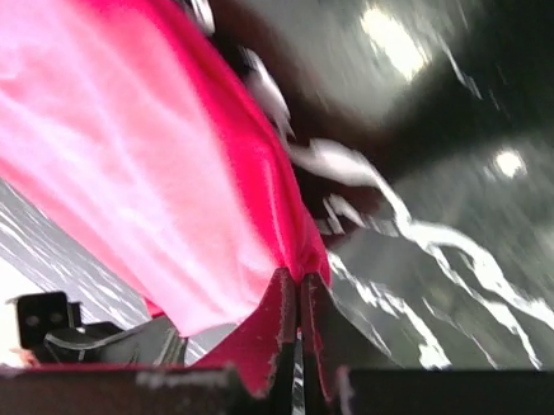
Q1. What is the distance between the camera and the spot at pixel (201,152)?
A. 25.5 cm B. 14.8 cm
A1. B

Q2. What depth would a depth sensor at the camera report for the spot at pixel (549,330)?
A. 14.2 cm B. 7.9 cm
A2. A

Q3. Tell me the distance from the camera to the spot at pixel (327,235).
A. 45.1 cm B. 10.9 cm C. 17.5 cm D. 28.1 cm
A3. C

Q4. Of the spot at pixel (430,359) and the spot at pixel (17,29), which sits deeper in the scene?
A. the spot at pixel (17,29) B. the spot at pixel (430,359)
A4. B

